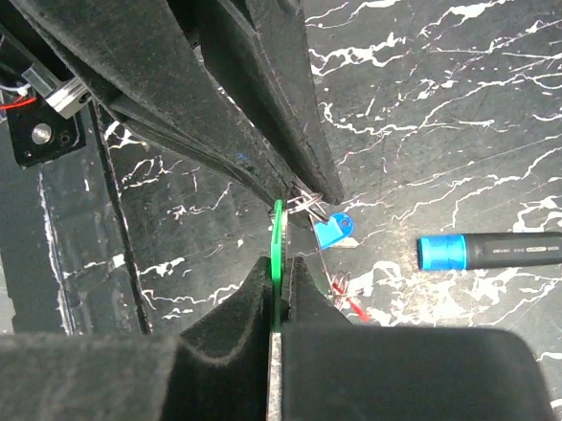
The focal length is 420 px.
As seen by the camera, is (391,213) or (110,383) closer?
(110,383)

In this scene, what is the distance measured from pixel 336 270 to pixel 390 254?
45 millimetres

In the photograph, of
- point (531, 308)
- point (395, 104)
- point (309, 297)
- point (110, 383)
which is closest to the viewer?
point (110, 383)

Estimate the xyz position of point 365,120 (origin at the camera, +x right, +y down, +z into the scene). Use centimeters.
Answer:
(7.1, -7.6, 34.7)

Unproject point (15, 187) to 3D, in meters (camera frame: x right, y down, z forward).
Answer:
(-0.253, -0.022, 0.407)

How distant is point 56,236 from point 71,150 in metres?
0.082

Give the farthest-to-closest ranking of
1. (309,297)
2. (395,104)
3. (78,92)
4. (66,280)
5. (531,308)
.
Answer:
1. (66,280)
2. (395,104)
3. (531,308)
4. (78,92)
5. (309,297)

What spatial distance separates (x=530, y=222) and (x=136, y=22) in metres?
0.320

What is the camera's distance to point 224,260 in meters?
0.354

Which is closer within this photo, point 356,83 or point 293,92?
point 293,92

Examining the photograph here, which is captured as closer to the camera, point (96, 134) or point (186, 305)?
point (186, 305)

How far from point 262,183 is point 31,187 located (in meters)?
0.357

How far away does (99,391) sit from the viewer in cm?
3.1

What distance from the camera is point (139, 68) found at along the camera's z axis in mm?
89

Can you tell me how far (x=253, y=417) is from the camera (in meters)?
0.062

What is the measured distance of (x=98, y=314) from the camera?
1.218ft

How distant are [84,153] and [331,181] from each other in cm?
32.5

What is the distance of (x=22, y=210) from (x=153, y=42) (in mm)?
383

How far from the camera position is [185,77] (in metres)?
0.098

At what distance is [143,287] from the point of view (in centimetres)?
36.5

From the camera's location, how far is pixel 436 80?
340 mm

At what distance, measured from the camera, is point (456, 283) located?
1.028ft

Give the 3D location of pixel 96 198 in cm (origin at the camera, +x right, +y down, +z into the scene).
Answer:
(-16.9, -1.1, 38.9)
